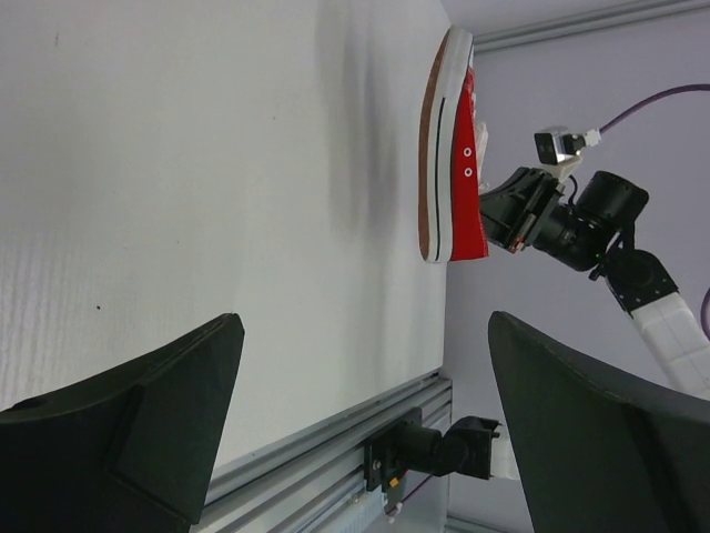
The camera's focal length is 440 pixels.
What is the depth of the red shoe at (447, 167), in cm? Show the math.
Actual span: about 22.3 cm
Edge pixels: (439, 50), (454, 260)
Span in the image = sqrt((454 - 439)^2 + (260 - 50)^2) = 211 px
Depth = focal length * actual span / span in the image = 440 * 22.3 / 211 = 46.5 cm
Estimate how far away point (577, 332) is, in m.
0.830
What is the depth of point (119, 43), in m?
0.257
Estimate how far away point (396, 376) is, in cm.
66.3
